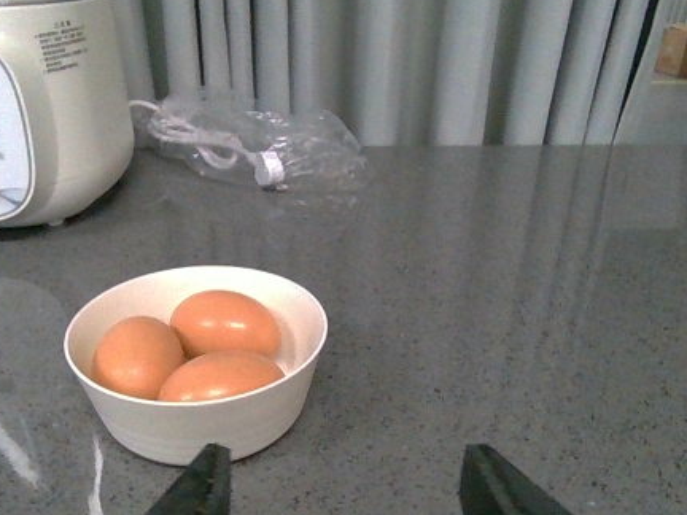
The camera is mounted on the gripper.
Before I go further, how long is the egg seen at (220, 374)? (in inches)
Probably 1.9 in.
